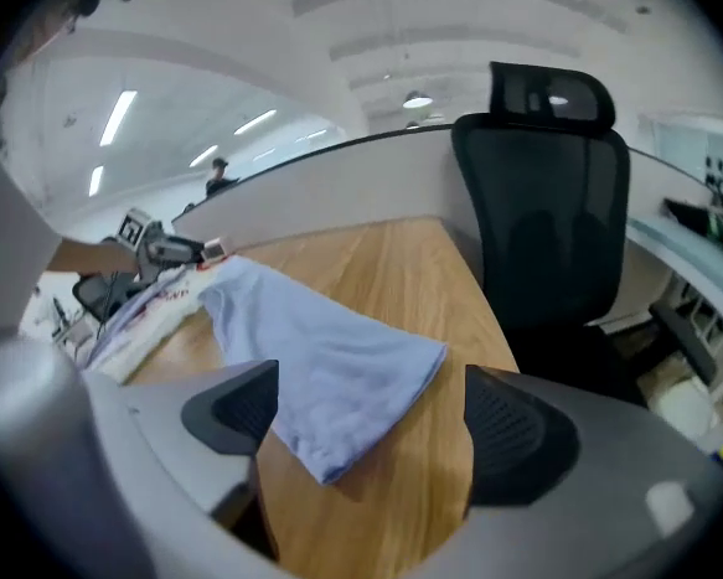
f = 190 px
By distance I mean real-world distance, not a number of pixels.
range the point at (x=355, y=305) to the point at (x=316, y=181): 491 mm.
depth of the point at (x=355, y=305): 227 mm.
the point at (x=523, y=248) ↔ the point at (x=279, y=159) distance: 6238 mm.
